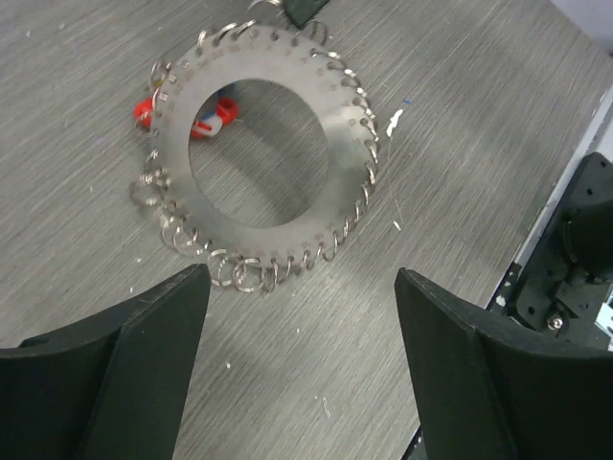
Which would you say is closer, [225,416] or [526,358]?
[526,358]

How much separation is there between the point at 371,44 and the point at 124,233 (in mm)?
260

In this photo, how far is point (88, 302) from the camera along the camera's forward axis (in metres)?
0.222

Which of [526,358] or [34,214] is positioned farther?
[34,214]

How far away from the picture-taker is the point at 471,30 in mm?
374

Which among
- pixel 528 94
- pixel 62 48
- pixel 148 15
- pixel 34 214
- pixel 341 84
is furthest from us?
pixel 528 94

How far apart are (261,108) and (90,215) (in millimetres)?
141

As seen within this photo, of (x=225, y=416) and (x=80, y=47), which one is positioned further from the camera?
(x=80, y=47)

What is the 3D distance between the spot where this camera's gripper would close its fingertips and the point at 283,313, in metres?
0.109

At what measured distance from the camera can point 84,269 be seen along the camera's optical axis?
226 millimetres

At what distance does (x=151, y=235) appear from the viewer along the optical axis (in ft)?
0.792

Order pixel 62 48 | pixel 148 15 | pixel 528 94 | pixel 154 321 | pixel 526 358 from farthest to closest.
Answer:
pixel 528 94
pixel 148 15
pixel 62 48
pixel 154 321
pixel 526 358

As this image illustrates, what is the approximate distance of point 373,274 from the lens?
0.275 meters

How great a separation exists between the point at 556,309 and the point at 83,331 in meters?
0.333

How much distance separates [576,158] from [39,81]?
0.459m

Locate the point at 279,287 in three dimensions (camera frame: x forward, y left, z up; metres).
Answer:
(0.254, 0.019, -0.038)

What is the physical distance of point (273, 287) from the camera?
0.253 m

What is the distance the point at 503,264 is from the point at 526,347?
0.268 m

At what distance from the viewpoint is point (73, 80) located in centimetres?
25.4

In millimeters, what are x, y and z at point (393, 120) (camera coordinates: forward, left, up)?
(317, -73, 94)

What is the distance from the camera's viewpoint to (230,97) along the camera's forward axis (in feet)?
0.920

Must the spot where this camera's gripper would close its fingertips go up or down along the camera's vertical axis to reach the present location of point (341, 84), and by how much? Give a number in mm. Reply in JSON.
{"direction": "up", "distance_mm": 98}

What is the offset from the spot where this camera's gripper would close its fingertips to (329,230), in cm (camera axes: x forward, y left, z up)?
(9.8, -1.7, 1.8)

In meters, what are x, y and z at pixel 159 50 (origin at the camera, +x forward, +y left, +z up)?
(0.277, 0.109, 0.135)

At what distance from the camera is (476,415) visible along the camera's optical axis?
0.082 m

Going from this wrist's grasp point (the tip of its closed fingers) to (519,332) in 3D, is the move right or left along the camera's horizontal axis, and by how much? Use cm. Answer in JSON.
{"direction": "right", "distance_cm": 5.0}

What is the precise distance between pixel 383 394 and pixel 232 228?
6.00 inches
